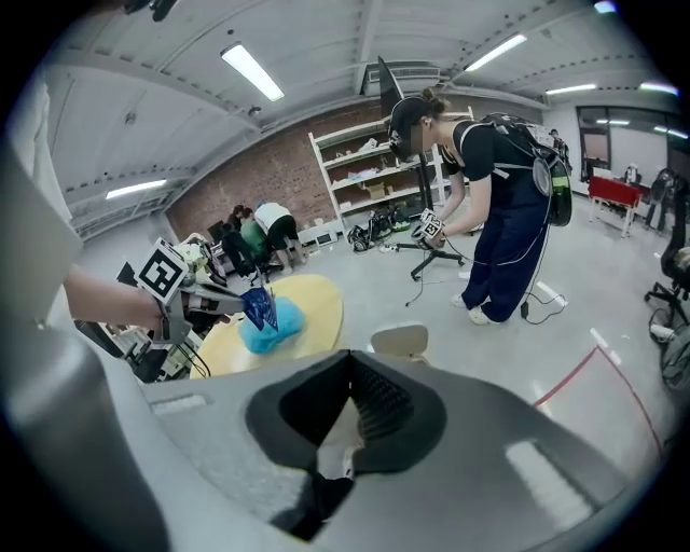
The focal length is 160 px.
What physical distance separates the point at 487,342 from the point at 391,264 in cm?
128.8

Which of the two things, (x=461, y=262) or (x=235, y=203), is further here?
(x=235, y=203)

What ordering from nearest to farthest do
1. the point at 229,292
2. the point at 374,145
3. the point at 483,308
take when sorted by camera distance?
the point at 229,292
the point at 483,308
the point at 374,145

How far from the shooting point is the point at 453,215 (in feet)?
6.93

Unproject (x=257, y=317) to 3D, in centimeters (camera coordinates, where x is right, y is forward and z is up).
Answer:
(-18.0, 28.6, -9.1)

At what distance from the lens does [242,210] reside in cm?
248.4

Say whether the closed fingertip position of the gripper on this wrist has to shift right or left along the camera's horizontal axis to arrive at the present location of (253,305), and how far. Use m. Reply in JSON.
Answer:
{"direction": "left", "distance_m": 0.176}

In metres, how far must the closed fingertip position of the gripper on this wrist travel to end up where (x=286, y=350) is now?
0.33

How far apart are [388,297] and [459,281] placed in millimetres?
667

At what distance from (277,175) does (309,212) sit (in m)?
1.05

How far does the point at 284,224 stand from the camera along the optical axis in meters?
2.21

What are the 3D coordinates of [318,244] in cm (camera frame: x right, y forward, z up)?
(-63.5, 326.6, 54.8)

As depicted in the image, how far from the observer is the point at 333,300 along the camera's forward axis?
1.572 ft

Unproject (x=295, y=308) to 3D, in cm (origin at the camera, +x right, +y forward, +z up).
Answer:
(-15.0, 43.7, -10.6)

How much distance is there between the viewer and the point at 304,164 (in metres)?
2.86

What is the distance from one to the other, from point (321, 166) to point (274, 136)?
1415 mm

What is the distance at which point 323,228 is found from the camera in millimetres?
3472

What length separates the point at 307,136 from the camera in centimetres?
259.7

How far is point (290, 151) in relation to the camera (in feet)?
8.92

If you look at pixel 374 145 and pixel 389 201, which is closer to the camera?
pixel 374 145

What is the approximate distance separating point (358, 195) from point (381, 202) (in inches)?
18.58

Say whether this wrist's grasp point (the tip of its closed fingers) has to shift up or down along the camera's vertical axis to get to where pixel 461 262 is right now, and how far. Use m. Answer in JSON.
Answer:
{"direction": "up", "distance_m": 0.138}

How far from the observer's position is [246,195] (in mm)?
3048

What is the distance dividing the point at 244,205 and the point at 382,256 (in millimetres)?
3223

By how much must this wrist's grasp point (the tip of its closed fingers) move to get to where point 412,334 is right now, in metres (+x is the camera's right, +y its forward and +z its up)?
(0.198, 0.354, -0.141)

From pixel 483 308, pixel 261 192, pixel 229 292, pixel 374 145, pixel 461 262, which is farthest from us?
pixel 261 192

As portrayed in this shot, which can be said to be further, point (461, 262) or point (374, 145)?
point (374, 145)
